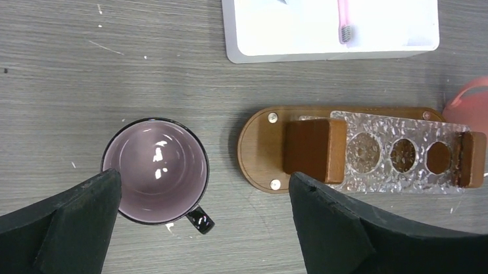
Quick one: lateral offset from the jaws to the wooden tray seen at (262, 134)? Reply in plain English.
Roughly 6.2 cm to the right for the wooden tray seen at (262, 134).
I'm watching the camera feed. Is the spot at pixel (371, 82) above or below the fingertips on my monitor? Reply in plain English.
The spot at pixel (371, 82) appears above the fingertips in the 2D image.
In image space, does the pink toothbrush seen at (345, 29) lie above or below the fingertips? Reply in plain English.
In the image, the pink toothbrush seen at (345, 29) is above the fingertips.
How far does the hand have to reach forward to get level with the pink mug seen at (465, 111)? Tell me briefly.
Around 19.0 cm to go.
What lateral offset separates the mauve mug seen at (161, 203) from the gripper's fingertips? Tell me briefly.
About 4.2 cm to the left, I think.
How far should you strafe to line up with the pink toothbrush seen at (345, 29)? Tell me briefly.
Roughly 17.8 cm to the right.
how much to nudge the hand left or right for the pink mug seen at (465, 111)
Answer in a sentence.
It's 34.5 cm to the right.
